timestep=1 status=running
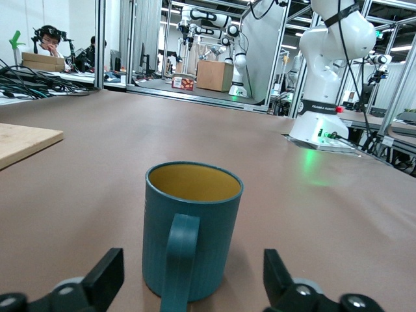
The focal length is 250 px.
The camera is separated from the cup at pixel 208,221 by 18 centimetres.
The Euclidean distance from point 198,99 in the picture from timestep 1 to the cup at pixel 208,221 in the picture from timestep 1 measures 182 centimetres.
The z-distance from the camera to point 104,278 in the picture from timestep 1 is 12 centimetres.
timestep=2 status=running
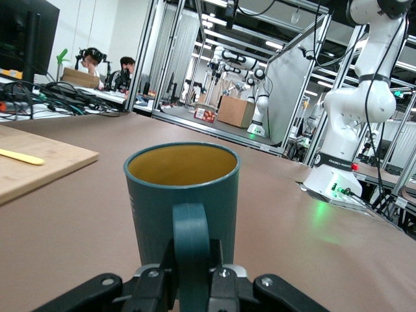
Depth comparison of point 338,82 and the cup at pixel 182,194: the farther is point 338,82.
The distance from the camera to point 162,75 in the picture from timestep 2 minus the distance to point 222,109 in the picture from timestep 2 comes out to -101 centimetres.
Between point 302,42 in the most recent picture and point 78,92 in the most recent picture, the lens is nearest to point 78,92 in the most recent picture.
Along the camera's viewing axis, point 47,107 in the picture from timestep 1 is 83 centimetres out.
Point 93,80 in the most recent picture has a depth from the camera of 246 centimetres.
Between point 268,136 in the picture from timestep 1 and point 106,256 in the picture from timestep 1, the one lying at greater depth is point 268,136 in the picture from timestep 1.
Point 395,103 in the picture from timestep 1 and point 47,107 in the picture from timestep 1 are 181 centimetres apart.
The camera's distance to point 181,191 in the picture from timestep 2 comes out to 14 centimetres.
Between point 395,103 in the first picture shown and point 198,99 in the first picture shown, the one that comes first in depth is point 395,103 in the first picture shown.
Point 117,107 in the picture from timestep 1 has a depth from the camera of 102 centimetres.
